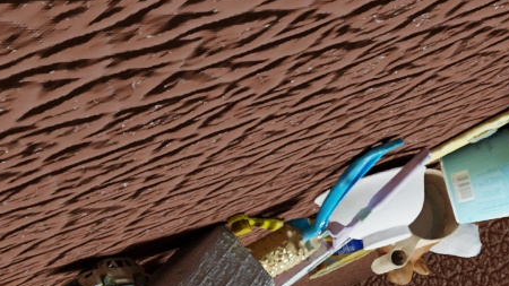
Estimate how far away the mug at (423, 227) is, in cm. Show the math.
Edge pixels: (444, 179), (388, 279)
True span parallel to the image plane ~ 13.3 cm
Span in pixels = sqrt((444 - 388)**2 + (279 - 179)**2) = 115 px
Focal length ~ 1040 px
Depth = focal length * true span / span in pixels = 1040 * 13.3 / 115 = 120.3 cm
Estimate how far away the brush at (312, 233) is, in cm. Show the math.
Edge pixels: (230, 230), (404, 141)
True span parallel to the image plane ~ 18.1 cm
Span in pixels = sqrt((404 - 230)**2 + (230 - 141)**2) = 195 px
Depth = focal length * true span / span in pixels = 1040 * 18.1 / 195 = 96.5 cm
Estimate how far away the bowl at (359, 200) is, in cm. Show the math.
Edge pixels: (335, 208), (420, 208)
True span parallel to the image plane ~ 8.7 cm
Span in pixels = 420 - 335 = 85 px
Depth = focal length * true span / span in pixels = 1040 * 8.7 / 85 = 106.4 cm
